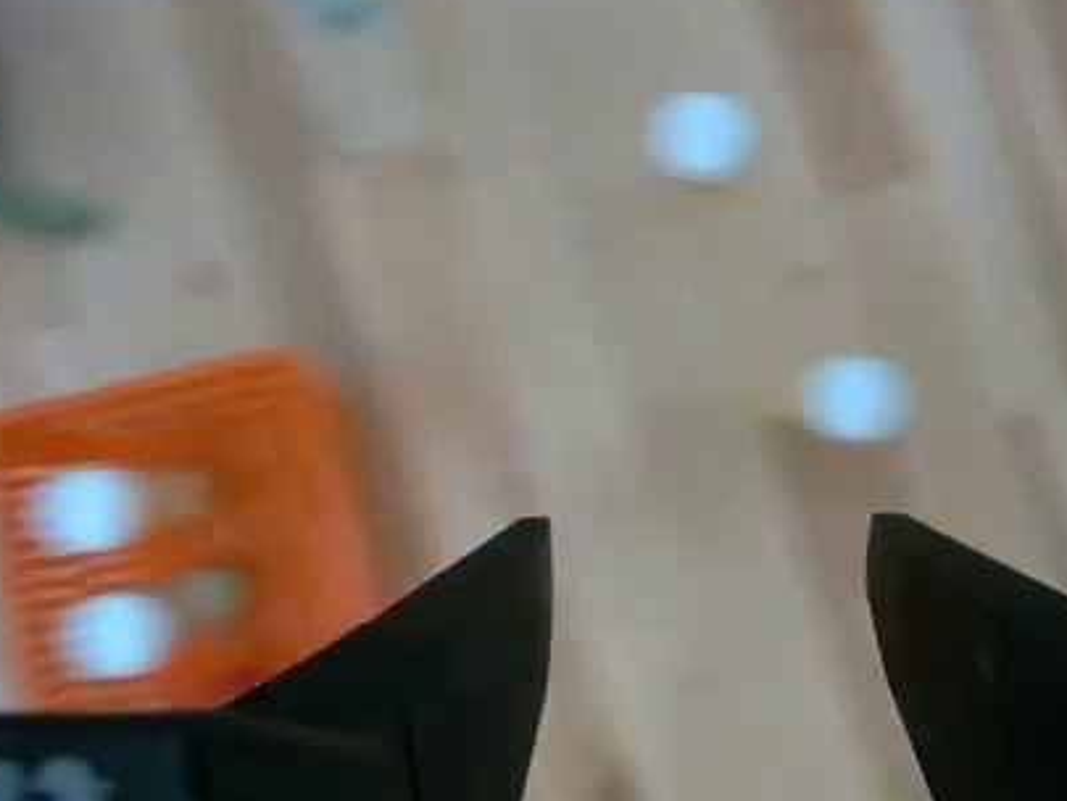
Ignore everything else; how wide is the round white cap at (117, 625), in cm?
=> 3.3 cm
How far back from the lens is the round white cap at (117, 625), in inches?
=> 10.2 in
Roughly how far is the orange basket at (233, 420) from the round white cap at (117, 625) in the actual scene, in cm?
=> 8.6 cm
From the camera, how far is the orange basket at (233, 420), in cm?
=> 31.7 cm
